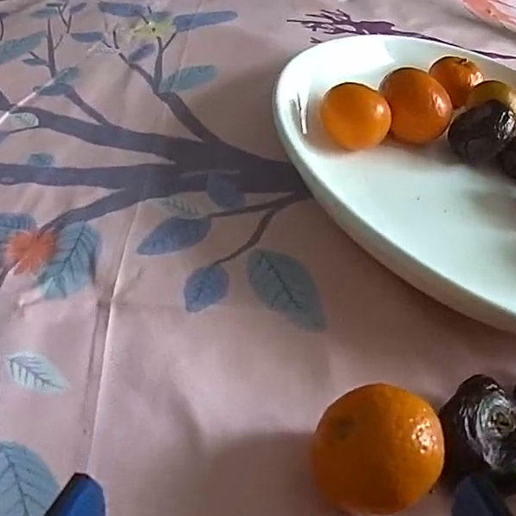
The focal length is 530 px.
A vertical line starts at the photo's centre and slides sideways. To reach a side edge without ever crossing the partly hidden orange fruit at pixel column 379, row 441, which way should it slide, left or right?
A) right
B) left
B) left
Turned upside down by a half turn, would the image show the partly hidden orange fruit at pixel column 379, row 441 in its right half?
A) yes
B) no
B) no
